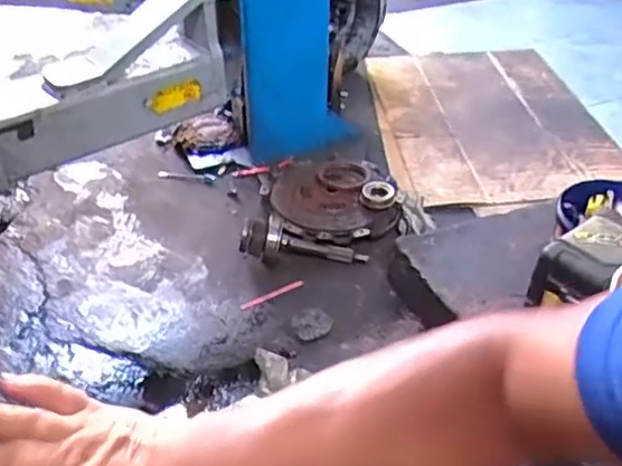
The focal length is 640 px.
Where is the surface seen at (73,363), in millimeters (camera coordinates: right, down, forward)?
(-388, 214, 1040)

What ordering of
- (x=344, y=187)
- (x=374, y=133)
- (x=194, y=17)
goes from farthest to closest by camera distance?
(x=374, y=133) → (x=344, y=187) → (x=194, y=17)

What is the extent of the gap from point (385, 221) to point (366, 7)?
854 millimetres

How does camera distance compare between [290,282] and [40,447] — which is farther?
[290,282]

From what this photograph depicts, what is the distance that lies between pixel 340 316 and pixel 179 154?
24.66 inches

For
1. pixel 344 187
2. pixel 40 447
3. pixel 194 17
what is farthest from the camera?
pixel 344 187

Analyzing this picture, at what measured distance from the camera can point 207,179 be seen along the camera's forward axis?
1425 mm

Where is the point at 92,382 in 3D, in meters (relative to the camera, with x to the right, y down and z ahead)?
(-0.350, 0.240, 1.020)

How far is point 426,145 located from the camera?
4.932 ft

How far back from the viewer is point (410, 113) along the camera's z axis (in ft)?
5.555

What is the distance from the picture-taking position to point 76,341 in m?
1.078

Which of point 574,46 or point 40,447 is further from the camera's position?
point 574,46

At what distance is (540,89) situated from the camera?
1694mm

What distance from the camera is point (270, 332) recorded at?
109.3cm

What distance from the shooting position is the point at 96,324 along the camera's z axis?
111.1 centimetres

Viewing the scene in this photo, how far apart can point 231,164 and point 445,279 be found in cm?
61.9

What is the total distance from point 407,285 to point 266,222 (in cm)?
29.4

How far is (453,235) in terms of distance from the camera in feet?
3.806

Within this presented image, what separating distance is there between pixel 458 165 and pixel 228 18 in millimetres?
615

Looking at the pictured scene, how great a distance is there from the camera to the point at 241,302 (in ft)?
3.737

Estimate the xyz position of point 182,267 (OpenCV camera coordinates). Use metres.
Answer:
(-0.244, 0.066, 1.218)

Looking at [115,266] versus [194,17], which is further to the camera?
[115,266]

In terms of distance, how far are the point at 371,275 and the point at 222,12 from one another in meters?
0.543
